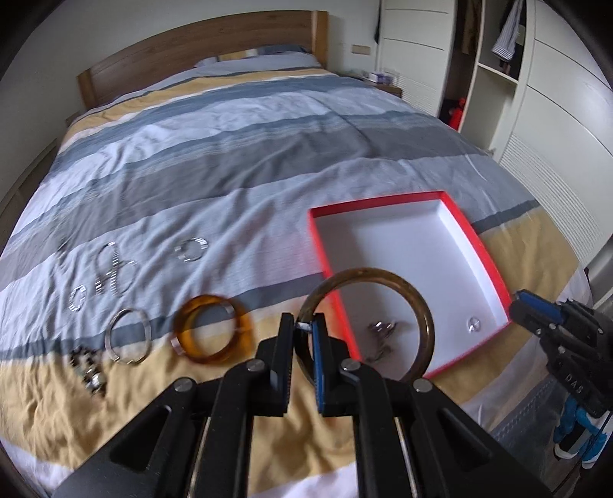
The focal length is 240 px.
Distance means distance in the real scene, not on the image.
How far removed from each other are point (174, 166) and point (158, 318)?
0.330 metres

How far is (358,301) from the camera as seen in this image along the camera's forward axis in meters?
0.237

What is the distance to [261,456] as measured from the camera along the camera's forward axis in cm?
14.0

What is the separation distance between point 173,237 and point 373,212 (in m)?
0.268

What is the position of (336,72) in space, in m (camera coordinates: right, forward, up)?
(0.266, 1.452, 1.496)

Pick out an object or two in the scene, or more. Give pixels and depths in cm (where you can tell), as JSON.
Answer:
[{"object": "wardrobe", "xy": [555, 95]}, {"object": "large brown bangle", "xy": [412, 293]}, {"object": "thin silver hoop", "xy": [128, 337]}, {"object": "tiny ring", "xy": [474, 325]}, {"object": "amber bangle", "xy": [215, 333]}, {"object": "red box", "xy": [408, 255], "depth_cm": 27.1}]

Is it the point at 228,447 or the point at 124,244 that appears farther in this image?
the point at 124,244

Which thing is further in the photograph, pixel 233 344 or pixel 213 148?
pixel 213 148

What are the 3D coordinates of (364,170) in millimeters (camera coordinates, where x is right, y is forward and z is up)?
(100, 358, 144)

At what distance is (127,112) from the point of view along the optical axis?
2.603 ft

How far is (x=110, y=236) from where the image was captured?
0.941ft

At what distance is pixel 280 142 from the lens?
1.413ft

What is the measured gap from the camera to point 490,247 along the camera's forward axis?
0.895 ft

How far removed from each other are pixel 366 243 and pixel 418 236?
78 mm

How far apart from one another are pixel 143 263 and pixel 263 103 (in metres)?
0.618

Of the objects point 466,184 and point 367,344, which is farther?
point 466,184

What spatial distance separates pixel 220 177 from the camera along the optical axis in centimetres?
36.4

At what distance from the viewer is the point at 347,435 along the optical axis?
0.524 feet
